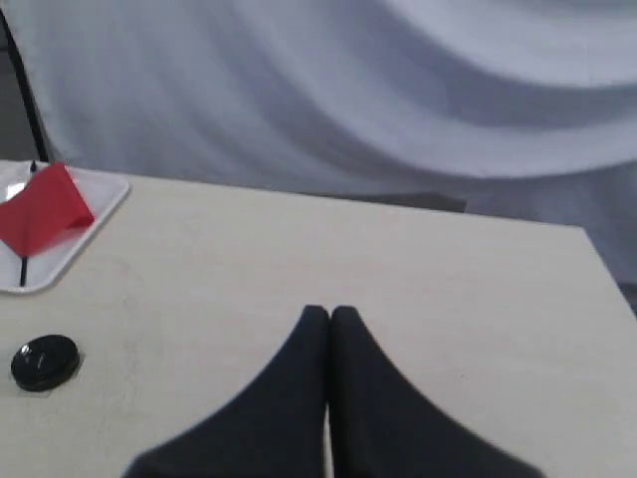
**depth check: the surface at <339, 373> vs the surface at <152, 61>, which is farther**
surface at <152, 61>

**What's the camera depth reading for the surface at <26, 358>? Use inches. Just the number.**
20.6

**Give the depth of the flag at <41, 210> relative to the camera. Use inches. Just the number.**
28.1

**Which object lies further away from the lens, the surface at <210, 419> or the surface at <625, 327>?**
surface at <625, 327>

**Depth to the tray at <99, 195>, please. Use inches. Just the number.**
30.6

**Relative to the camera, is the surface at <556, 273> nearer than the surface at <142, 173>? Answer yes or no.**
yes

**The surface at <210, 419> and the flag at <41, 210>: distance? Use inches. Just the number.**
29.6

